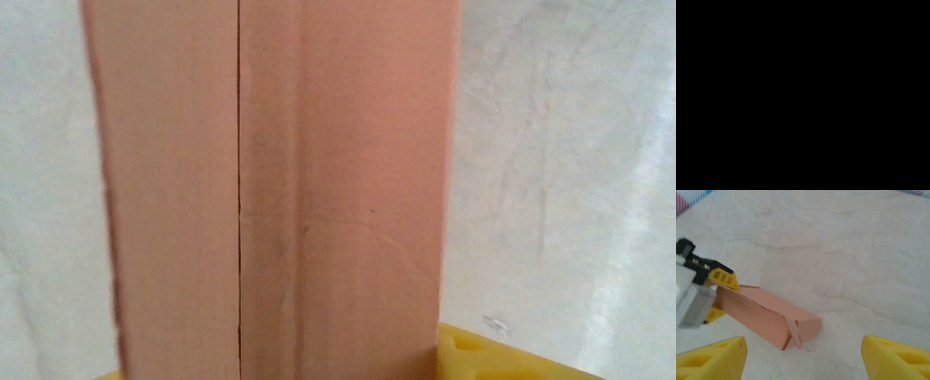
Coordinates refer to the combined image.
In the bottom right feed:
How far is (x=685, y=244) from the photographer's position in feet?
0.587

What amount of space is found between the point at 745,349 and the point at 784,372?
0.208 m

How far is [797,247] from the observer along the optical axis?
0.393 m

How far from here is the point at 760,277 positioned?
0.371 m

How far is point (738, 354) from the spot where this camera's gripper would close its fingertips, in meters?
0.037

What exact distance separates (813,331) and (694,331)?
26.6 cm

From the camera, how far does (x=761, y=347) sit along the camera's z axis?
295 millimetres

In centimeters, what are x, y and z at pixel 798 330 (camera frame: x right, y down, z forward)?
(-0.3, 5.7, 19.8)

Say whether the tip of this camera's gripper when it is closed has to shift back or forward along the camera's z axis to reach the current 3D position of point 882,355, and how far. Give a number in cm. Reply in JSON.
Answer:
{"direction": "back", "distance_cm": 2.2}

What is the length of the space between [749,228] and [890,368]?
0.487 metres

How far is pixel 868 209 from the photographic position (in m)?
0.410

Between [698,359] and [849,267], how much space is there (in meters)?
0.319

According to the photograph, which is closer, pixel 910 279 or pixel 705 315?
pixel 705 315

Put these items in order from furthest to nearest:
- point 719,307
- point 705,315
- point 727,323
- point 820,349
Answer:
point 727,323 → point 820,349 → point 719,307 → point 705,315

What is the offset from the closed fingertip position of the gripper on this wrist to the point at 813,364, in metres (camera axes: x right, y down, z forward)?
(0.019, 0.101, 0.174)

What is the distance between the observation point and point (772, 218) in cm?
46.3

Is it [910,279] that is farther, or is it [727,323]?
[727,323]

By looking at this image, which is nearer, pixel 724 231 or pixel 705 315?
pixel 705 315

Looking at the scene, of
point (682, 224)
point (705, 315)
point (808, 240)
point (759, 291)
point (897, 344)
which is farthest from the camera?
point (682, 224)

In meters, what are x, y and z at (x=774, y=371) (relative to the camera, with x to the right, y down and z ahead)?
(-0.047, 0.151, 0.272)

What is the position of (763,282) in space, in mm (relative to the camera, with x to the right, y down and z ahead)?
(-88, -8, 364)

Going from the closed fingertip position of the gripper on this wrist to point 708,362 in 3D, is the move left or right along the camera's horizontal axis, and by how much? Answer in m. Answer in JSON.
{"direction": "left", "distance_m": 0.039}

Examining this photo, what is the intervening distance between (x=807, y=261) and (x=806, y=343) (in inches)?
7.21

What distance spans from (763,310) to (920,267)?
31.7cm

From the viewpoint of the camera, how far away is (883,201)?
0.412m

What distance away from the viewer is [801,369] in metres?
0.266

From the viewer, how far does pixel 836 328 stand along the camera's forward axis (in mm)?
287
